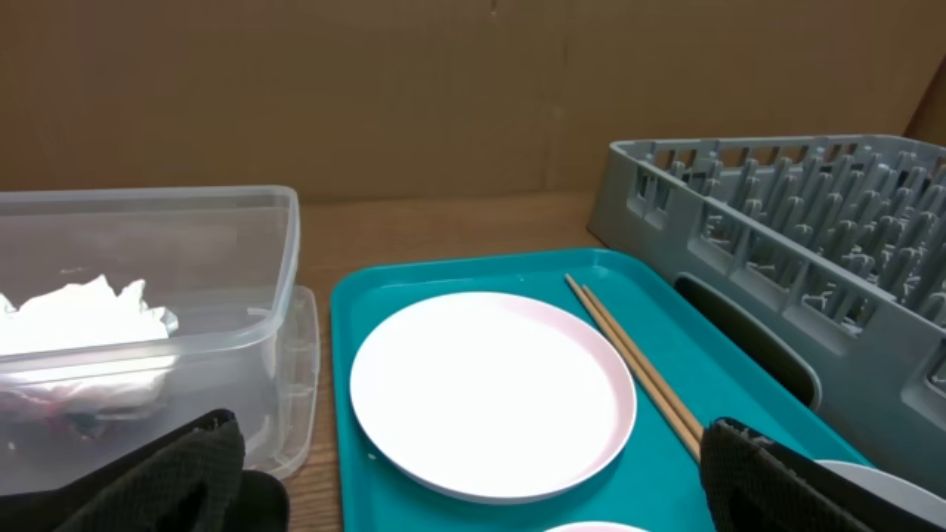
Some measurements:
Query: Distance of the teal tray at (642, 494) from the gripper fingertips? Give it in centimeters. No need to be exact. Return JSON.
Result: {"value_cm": 22}
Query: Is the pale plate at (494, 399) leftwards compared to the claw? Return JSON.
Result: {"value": false}
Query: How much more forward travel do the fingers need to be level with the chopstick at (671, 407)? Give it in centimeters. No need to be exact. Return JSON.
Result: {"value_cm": 18}
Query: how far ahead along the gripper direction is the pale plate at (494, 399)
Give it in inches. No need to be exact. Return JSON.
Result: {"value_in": 7}
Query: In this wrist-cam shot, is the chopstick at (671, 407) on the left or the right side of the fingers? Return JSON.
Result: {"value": "right"}
